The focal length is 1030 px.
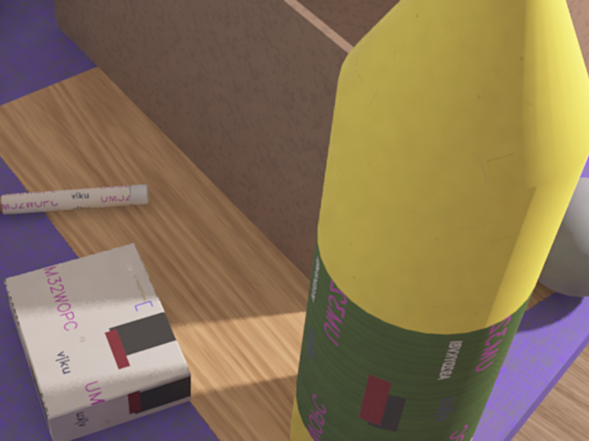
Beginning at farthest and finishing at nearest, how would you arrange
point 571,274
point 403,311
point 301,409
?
point 571,274 → point 301,409 → point 403,311

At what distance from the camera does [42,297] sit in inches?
20.93

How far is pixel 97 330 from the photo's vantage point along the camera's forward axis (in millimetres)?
521

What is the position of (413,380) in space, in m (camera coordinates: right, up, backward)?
(0.046, -0.062, -0.402)

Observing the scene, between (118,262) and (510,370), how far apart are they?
219mm

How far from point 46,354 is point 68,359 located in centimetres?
1.1

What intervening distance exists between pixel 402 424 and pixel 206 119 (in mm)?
242

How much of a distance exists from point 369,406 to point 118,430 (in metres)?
0.153

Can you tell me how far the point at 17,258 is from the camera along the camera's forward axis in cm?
58.3

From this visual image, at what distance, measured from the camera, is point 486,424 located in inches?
21.03

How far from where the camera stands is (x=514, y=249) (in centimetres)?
34.7

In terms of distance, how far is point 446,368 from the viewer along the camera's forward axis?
0.397 m

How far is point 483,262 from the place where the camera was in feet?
1.141

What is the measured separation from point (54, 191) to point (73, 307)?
9.9cm

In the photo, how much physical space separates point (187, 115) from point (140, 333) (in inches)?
6.03

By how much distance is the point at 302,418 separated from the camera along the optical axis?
479mm

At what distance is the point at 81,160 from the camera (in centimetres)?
63.4

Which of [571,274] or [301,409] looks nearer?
[301,409]

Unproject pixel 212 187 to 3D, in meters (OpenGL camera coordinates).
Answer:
(-0.050, 0.020, -0.627)

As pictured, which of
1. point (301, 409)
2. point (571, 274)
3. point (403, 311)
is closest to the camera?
point (403, 311)

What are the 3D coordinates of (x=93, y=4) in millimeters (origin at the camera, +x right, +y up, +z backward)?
(-127, 137, -651)

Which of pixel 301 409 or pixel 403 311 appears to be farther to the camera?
pixel 301 409
